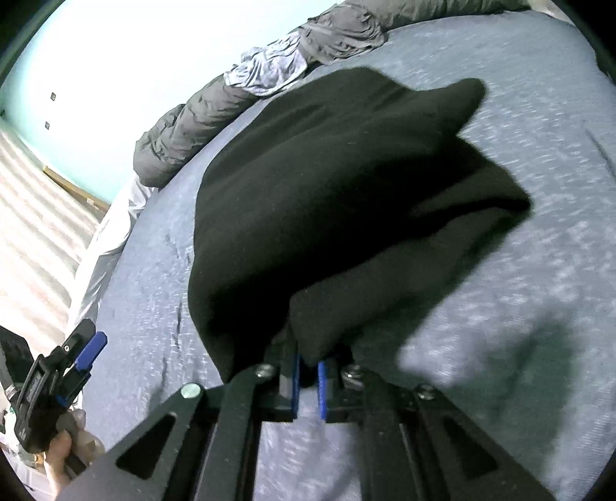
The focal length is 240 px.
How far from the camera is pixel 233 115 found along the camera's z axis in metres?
0.652

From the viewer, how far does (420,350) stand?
0.379 ft

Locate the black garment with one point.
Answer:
(327,185)

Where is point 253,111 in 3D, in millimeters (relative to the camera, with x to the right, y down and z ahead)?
(-162, -458, 592)

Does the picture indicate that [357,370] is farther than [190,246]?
No

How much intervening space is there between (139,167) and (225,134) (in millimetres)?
475

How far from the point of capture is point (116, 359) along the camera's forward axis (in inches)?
14.36

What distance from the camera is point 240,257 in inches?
4.02

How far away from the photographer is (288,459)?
0.384 feet

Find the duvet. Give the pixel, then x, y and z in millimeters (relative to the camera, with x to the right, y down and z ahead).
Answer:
[180, 135], at (-461, -469, 680)

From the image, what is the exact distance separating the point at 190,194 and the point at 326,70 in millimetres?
481

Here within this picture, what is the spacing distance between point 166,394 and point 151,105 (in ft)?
4.483

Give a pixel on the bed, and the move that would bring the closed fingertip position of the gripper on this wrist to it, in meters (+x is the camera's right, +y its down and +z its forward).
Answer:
(500, 308), offset (0.107, -0.012, -0.032)

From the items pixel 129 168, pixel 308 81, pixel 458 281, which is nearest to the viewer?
pixel 458 281

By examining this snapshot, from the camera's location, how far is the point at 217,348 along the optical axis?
11.4 centimetres

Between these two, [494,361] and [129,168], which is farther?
[129,168]

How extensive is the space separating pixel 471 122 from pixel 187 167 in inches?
33.37

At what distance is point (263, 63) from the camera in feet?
1.711

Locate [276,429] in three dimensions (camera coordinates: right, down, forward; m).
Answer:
(-0.021, 0.116, 0.135)

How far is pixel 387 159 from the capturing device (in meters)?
0.085
